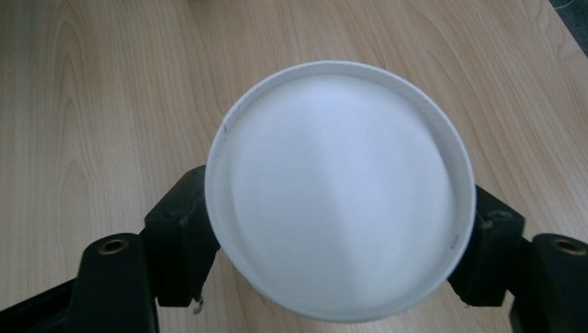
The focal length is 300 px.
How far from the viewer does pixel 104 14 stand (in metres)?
0.294

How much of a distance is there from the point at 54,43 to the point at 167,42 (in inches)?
4.18

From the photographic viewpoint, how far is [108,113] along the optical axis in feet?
0.861

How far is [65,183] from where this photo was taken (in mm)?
243

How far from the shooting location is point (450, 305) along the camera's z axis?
0.712ft

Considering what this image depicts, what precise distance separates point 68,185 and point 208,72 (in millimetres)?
149

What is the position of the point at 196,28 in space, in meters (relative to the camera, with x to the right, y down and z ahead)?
(-0.094, -0.133, 0.290)

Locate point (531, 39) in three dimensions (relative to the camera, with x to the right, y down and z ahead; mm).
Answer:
(230, -122, 289)

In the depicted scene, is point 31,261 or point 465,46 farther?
point 465,46

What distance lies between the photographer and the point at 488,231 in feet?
0.217

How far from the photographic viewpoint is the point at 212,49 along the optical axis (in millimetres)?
283

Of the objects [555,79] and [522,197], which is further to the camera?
[555,79]

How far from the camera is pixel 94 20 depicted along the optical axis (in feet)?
0.960

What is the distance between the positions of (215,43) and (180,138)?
0.099m

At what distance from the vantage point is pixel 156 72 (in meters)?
0.275

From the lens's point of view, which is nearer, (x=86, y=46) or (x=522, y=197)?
(x=522, y=197)

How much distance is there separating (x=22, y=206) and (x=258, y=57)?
0.230 metres
